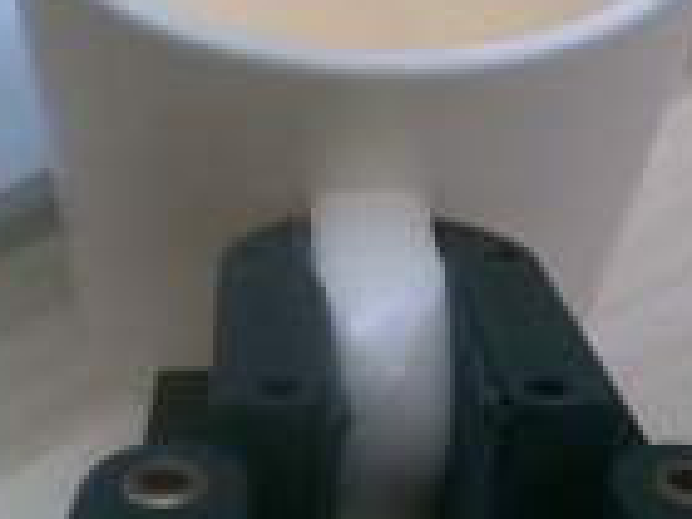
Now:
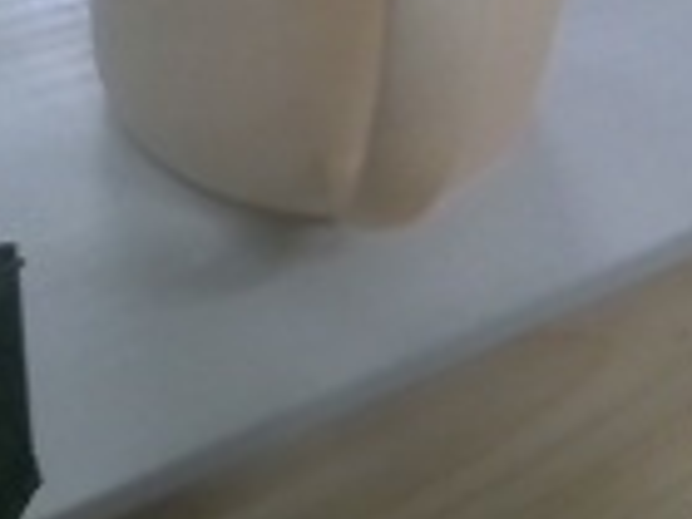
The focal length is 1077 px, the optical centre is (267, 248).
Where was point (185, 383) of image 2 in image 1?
hidden
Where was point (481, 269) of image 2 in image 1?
out of view
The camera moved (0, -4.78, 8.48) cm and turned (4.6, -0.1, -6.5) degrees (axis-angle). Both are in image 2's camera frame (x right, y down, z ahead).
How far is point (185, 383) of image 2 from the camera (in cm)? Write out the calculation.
Match in image 1: hidden, so can't triangulate
Estimated depth ~ 16.9 cm
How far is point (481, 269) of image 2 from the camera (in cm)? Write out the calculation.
Match in image 1: out of view, so can't triangulate
Estimated depth ~ 18.6 cm
